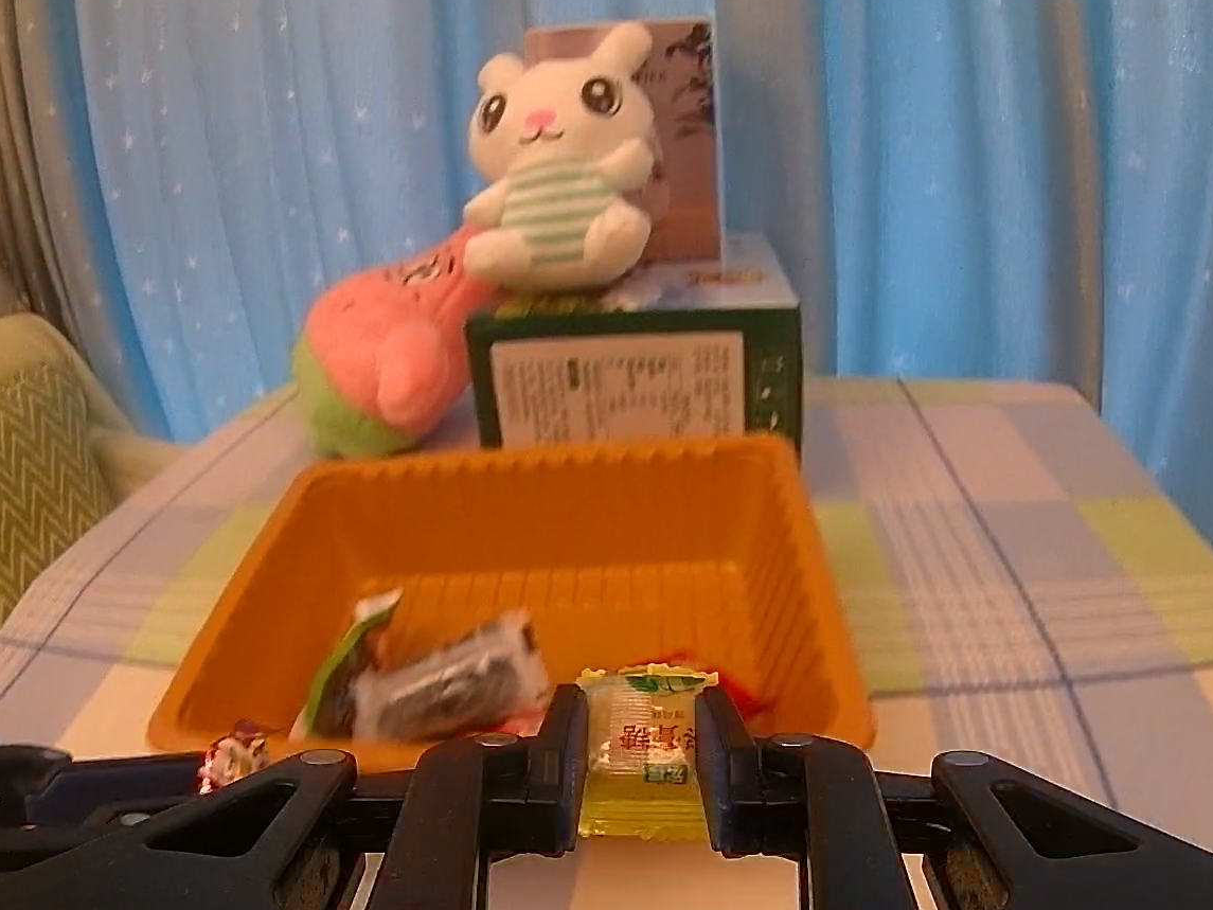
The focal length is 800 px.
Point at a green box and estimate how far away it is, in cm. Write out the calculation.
Location: (692, 349)
Edges: (467, 341), (801, 341)
Span in the image = 801 - 467 = 334 px
Actual span ≈ 19.9 cm
Distance = focal length * actual span / span in the image = 800 * 19.9 / 334 = 47.7 cm
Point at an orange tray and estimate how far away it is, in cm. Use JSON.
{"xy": [632, 550], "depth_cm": 42.9}
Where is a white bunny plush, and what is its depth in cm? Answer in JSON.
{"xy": [563, 134], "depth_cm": 44.4}
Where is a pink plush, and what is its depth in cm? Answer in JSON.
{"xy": [379, 354], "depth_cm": 53.2}
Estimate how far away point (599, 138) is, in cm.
44.7
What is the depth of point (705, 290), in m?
0.48
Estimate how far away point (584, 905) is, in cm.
26.4
